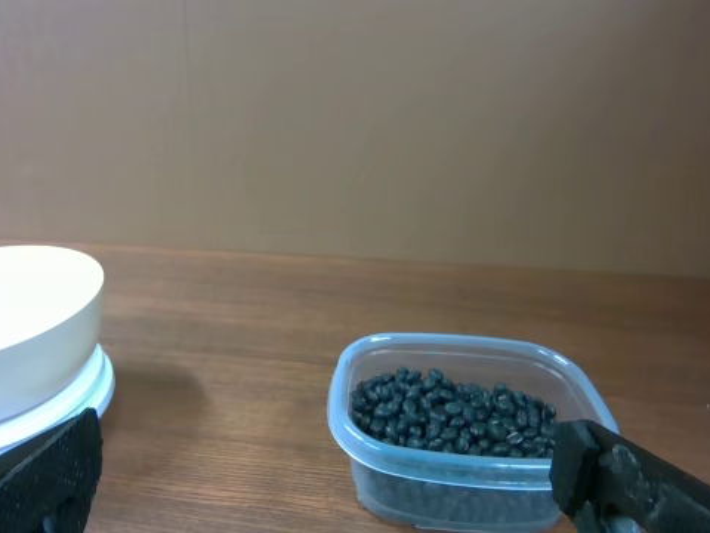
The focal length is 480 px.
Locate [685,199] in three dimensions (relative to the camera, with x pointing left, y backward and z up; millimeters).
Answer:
(-399, -592, 82)

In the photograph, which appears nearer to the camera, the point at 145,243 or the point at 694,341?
the point at 694,341

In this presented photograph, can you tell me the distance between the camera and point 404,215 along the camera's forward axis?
2.025 feet

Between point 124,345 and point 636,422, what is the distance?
0.441m

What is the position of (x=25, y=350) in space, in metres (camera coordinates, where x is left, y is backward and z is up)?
(0.192, -0.270, -0.049)

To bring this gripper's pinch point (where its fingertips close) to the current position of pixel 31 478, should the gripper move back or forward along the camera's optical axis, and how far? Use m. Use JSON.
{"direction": "back", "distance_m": 0.024}

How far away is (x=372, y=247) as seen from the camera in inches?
25.10

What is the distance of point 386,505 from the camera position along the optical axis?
27.2 centimetres

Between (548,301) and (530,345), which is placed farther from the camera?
(548,301)

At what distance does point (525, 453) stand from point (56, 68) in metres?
0.642

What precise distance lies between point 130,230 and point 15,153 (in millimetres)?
175

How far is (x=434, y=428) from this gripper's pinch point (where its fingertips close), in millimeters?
204

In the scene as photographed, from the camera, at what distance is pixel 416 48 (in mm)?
535

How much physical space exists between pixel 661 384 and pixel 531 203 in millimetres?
258

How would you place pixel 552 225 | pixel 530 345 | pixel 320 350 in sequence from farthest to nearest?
pixel 552 225
pixel 320 350
pixel 530 345

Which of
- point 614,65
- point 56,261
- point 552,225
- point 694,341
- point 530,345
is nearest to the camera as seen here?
point 530,345

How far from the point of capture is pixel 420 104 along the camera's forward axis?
56.1 centimetres

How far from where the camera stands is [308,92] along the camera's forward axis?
561mm

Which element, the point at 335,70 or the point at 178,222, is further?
the point at 178,222

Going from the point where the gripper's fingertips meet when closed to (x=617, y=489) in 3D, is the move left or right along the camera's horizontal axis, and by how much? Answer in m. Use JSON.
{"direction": "right", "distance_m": 0.047}

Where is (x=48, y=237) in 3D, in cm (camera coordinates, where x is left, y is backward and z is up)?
(43.2, -65.4, 4.1)

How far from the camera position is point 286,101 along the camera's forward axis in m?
0.566

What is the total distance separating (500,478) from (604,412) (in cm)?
8.5

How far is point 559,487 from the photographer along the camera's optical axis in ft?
0.324

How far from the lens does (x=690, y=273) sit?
0.631m

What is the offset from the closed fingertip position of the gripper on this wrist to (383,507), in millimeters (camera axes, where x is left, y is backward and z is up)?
(-20, -179, -103)

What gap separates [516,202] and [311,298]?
0.283m
